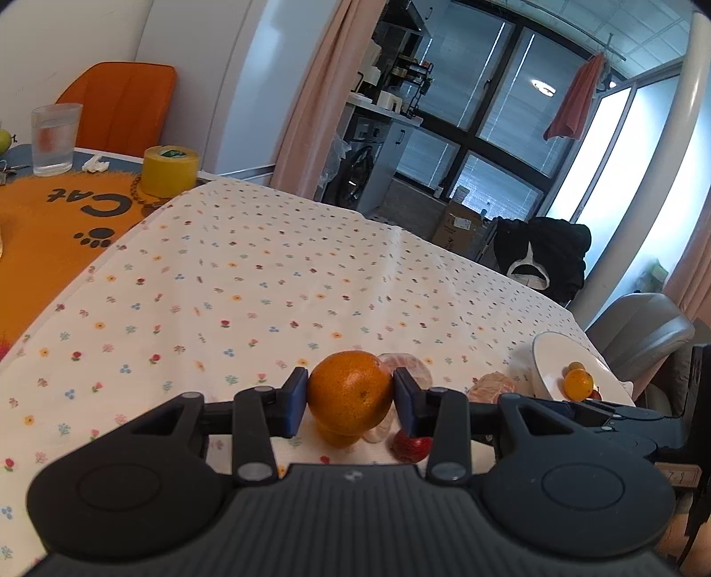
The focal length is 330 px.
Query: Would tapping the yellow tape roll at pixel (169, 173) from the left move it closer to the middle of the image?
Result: yes
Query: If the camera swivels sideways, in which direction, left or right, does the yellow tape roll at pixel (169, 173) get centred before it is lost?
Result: left
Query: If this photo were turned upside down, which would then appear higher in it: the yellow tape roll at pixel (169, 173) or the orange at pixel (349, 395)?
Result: the orange
